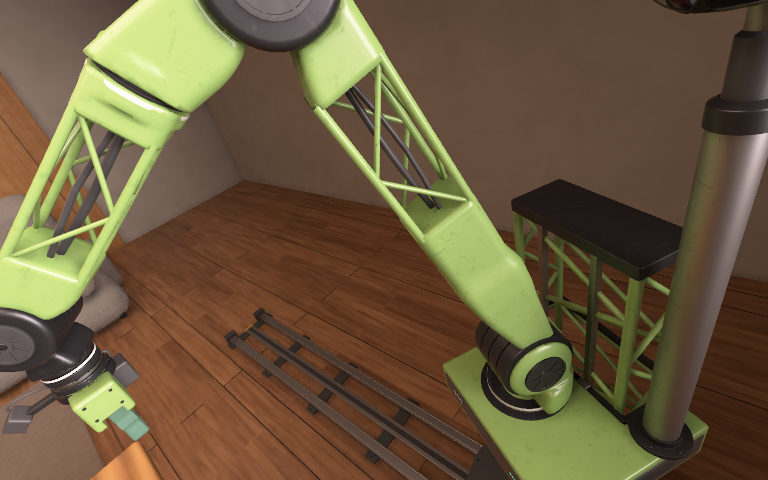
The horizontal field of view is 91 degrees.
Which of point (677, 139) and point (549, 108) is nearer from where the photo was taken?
point (677, 139)

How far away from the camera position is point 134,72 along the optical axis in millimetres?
324

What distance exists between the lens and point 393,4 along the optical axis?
91.76 inches

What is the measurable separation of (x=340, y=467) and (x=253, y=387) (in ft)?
2.41

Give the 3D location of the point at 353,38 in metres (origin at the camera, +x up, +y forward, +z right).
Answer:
(0.189, 0.357, -0.029)

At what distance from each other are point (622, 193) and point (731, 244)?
1927mm

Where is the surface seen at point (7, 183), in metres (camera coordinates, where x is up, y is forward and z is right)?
(0.513, 3.451, -3.421)

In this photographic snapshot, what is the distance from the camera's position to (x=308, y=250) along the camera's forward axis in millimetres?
3187

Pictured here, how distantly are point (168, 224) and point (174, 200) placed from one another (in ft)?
1.01

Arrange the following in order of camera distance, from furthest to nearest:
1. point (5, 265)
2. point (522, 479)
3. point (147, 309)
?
point (147, 309) > point (522, 479) > point (5, 265)

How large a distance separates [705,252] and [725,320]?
1.84m

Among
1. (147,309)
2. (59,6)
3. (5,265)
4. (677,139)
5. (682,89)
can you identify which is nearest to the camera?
(5,265)

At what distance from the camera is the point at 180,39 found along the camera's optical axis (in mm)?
324

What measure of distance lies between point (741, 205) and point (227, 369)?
2.42m

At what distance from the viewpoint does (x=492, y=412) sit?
74.2 centimetres

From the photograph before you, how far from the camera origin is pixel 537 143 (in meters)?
2.23

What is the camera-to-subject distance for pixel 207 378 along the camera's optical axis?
223.8 cm

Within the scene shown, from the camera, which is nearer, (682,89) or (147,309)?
(682,89)

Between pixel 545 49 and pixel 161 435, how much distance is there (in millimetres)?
2803

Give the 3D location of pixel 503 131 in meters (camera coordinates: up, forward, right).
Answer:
(0.664, 2.325, 0.731)

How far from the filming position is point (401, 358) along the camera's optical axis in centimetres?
201.7

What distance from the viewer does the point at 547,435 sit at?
26.87 inches

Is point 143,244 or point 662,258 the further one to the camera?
point 143,244
